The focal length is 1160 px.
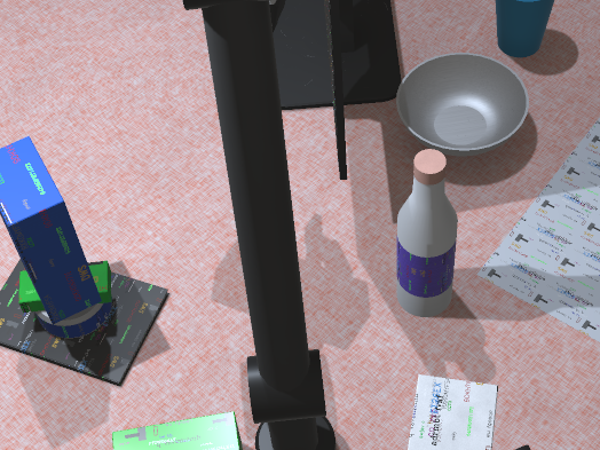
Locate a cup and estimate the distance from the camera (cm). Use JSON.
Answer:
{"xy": [519, 15], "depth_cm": 140.6}

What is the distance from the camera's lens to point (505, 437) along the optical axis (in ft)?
3.848

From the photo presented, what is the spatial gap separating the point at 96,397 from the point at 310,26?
57.8 cm

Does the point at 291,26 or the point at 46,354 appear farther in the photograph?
the point at 291,26

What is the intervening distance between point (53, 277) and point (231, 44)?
1.472 ft

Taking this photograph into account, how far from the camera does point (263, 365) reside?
1013mm

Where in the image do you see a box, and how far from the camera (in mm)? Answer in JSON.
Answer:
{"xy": [40, 228], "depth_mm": 1087}

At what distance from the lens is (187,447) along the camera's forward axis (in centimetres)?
110.9

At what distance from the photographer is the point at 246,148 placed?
848mm

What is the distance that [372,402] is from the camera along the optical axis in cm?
120.5

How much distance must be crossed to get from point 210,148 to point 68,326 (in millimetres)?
307

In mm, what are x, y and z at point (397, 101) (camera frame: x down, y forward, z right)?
(-147, 1380, 116)

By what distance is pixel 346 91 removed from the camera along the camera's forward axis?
1.448 metres

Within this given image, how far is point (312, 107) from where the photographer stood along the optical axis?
144.4 cm

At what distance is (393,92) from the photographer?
144.1cm

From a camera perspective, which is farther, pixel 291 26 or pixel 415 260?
pixel 291 26

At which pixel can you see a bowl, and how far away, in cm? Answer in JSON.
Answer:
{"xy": [462, 103], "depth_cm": 143.0}

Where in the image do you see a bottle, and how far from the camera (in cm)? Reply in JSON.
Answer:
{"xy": [426, 239], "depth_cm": 114.6}

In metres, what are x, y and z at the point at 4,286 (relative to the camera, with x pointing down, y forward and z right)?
(0.070, 1.307, -0.337)

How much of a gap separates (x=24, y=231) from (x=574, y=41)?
30.21 inches
